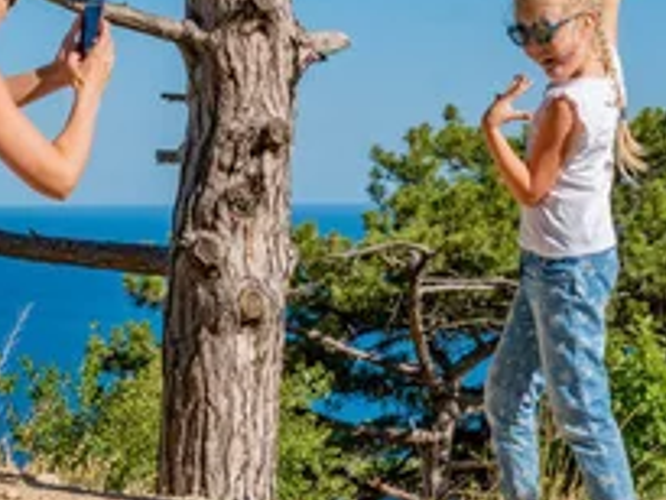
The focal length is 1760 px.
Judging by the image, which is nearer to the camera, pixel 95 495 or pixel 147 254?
pixel 95 495

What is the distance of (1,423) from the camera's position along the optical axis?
12624mm

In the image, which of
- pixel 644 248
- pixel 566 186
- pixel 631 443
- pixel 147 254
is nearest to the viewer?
pixel 566 186

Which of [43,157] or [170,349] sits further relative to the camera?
[170,349]

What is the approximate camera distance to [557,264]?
5112 mm

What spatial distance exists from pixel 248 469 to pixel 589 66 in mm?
3092

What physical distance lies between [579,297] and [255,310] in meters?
2.63

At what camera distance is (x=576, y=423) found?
204 inches

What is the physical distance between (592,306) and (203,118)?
9.37 feet

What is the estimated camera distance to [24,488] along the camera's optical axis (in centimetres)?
631

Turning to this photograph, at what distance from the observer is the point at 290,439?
13.8 meters

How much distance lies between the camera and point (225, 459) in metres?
7.54

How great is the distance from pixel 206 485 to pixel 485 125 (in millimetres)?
3047

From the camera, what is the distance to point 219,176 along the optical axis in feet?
24.5

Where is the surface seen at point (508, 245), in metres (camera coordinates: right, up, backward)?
(1.83, 0.05, -18.34)

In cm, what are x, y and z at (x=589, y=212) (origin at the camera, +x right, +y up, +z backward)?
(74, 11, -507)

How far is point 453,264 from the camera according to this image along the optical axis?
18576mm

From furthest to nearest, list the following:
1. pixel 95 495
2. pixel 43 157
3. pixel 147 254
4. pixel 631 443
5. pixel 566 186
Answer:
pixel 631 443, pixel 147 254, pixel 95 495, pixel 566 186, pixel 43 157

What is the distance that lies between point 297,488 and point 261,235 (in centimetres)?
706

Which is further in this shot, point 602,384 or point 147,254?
point 147,254

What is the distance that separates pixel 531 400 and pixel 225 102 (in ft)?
8.12

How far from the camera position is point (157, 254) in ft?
27.2

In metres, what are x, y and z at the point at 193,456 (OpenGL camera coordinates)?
(-0.59, -0.88, -7.56)
